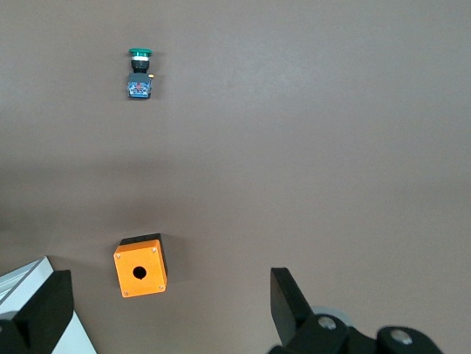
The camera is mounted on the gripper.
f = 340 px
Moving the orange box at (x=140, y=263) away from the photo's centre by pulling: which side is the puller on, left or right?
left

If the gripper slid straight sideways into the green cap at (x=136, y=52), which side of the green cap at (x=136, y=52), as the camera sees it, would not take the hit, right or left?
left

